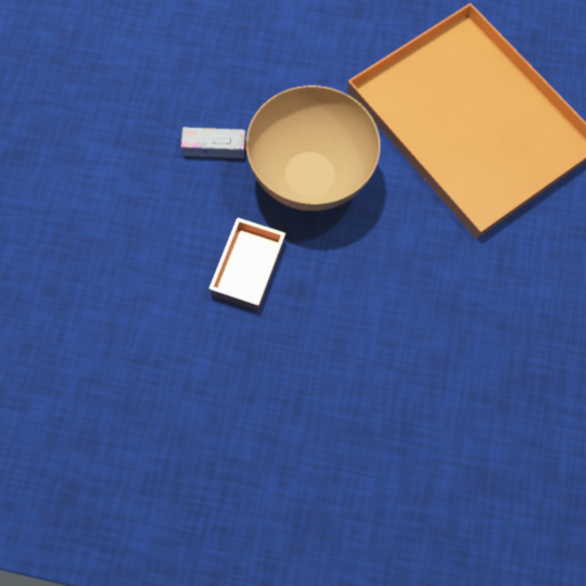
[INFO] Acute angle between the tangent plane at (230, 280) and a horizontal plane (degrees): 0
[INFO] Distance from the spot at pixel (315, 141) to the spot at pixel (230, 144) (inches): 3.8
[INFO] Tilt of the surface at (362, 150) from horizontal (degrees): 59
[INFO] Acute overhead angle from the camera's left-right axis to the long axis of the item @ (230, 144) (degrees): 2
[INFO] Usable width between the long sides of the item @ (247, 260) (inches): 2.0
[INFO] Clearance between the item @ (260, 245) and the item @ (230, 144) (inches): 3.3
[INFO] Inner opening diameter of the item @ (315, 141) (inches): 5.5
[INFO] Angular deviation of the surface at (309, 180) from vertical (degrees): 90
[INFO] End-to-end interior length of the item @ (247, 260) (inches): 3.2
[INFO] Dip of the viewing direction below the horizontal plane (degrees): 70
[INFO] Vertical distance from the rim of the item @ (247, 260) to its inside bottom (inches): 0.7
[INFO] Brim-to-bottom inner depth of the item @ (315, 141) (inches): 2.7
